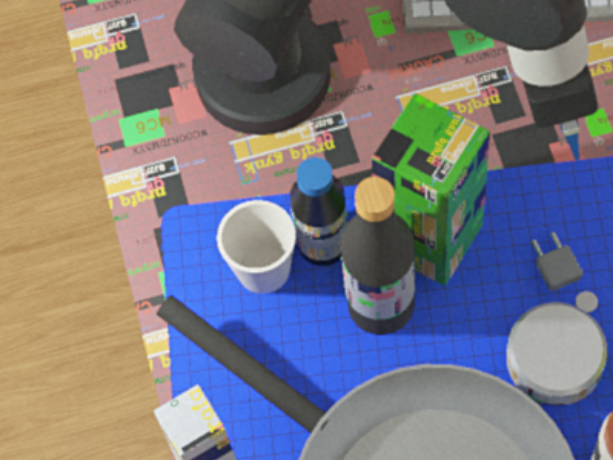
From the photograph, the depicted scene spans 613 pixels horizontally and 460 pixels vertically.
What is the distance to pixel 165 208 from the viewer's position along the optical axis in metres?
1.567

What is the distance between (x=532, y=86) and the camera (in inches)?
54.01

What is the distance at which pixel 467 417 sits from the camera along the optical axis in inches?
57.62

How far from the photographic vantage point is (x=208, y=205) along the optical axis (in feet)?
5.131

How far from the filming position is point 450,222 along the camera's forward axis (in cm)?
140.1

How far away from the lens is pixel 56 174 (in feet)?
7.431

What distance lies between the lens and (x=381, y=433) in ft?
4.800

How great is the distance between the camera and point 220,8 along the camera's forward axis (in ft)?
4.690

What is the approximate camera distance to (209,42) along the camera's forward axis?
1.470 metres
